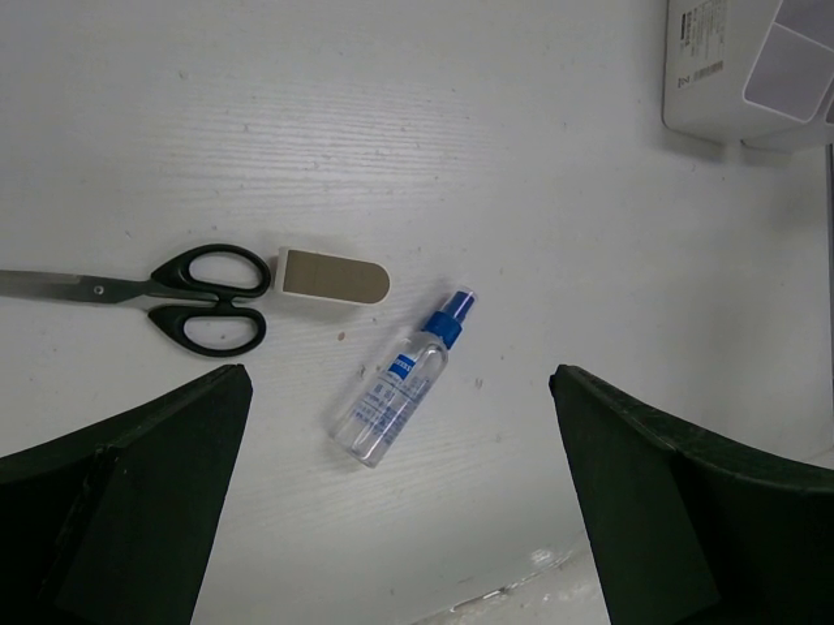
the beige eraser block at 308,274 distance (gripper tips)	0.150 metres
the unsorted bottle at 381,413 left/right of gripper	left
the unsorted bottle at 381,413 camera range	0.309 metres
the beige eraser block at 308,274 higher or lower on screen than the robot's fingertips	higher
